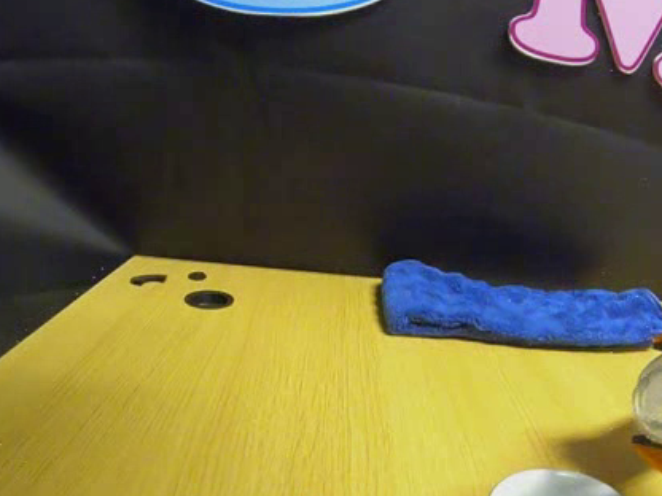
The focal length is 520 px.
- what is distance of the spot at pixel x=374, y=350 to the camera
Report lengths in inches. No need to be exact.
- 18 inches, roughly.
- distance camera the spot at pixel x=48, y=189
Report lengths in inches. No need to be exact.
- Maybe 22 inches.
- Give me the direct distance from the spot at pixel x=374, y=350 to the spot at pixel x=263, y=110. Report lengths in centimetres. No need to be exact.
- That's roughly 31 centimetres.
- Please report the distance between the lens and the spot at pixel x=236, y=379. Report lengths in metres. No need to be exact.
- 0.39 metres or so.
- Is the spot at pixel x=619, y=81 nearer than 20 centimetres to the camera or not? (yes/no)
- no
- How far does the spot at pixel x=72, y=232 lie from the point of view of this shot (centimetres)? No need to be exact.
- Depth: 58 centimetres.
